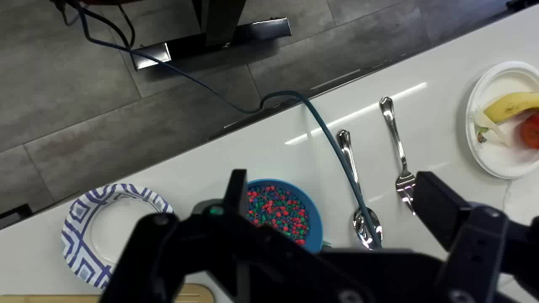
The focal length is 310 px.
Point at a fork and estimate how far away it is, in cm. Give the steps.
Pixel: (398, 147)
Opposite edges: (388, 96), (411, 211)
Span in the image = √((411 − 388)² + (211 − 96)²) = 117 px
Actual span ≈ 21.5 cm
Distance from the camera = focal length × actual span ÷ span in the image = 310 × 21.5 ÷ 117 = 57.0 cm
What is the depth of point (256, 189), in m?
0.46
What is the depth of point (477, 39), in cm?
57.8
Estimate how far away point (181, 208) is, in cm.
47.7
